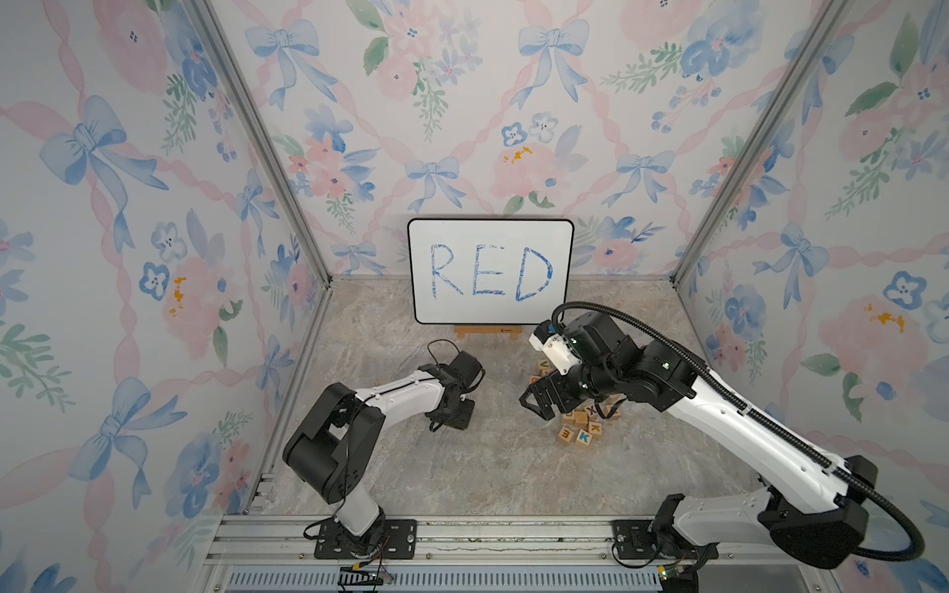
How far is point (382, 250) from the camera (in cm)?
118.1
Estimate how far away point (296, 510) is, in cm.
79.8
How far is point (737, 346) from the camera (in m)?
0.994
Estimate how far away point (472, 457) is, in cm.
86.7
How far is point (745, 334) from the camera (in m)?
0.966
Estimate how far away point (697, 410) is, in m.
0.441
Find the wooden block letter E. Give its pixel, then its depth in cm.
(566, 434), 87.5 cm
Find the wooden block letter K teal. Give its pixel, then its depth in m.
(582, 439), 0.867 m
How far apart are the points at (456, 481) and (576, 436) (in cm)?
29.7
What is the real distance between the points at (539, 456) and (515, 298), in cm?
40.7
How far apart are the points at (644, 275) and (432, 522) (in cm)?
100.5
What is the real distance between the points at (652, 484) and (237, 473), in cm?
93.5
